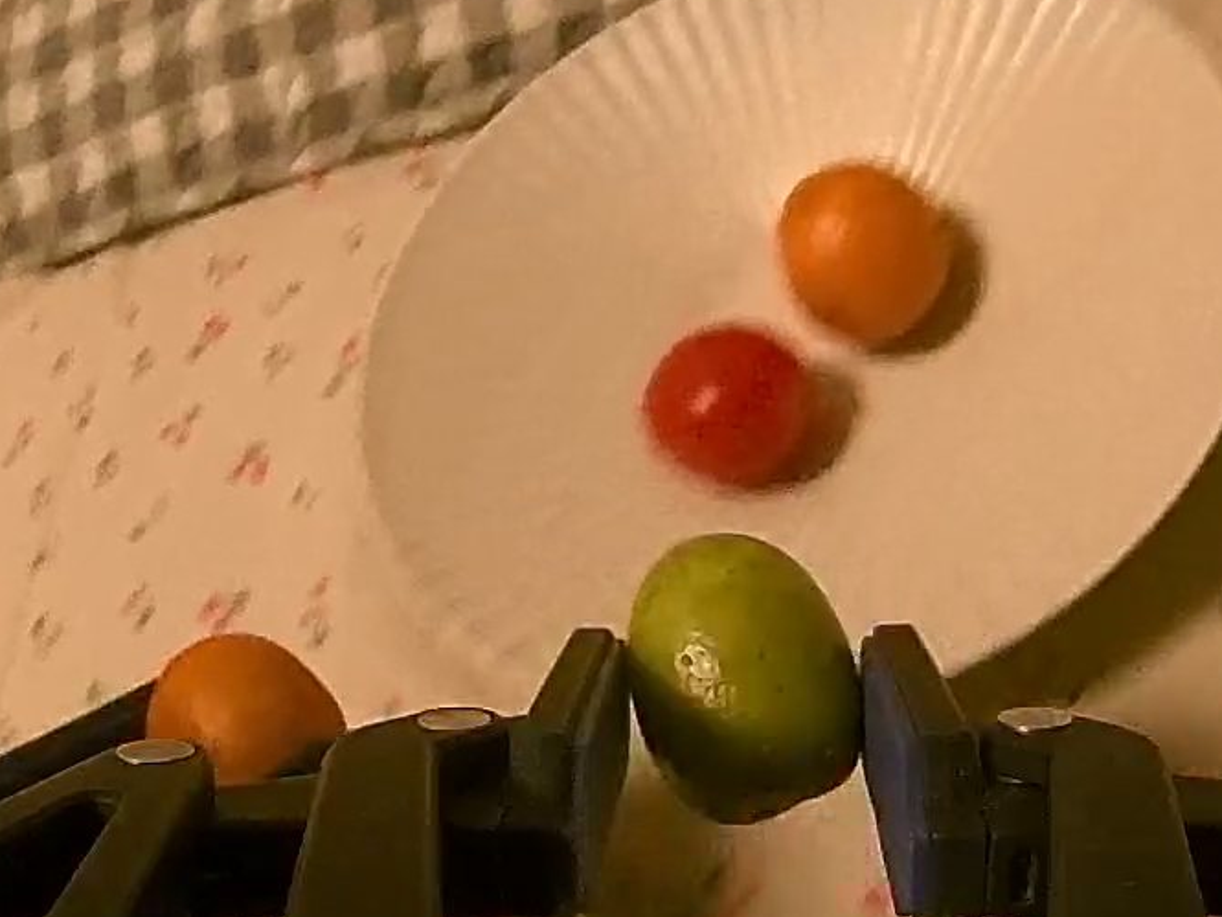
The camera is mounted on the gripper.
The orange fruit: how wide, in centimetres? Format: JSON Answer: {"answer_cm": 4.2}
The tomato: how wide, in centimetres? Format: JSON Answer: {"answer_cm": 3.8}
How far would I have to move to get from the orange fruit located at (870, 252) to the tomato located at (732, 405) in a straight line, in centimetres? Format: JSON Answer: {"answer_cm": 4.6}
